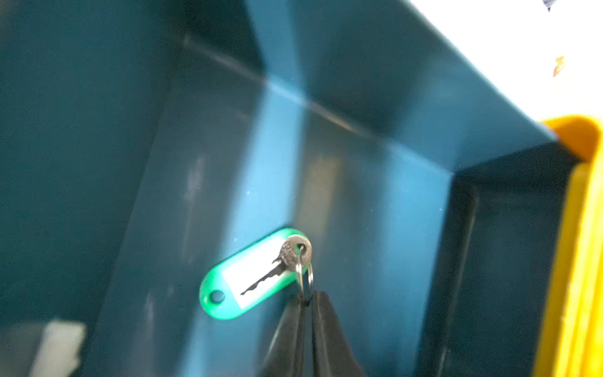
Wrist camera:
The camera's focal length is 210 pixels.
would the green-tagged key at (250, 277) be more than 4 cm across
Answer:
nope
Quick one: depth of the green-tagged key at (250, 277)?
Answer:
Around 89 mm.
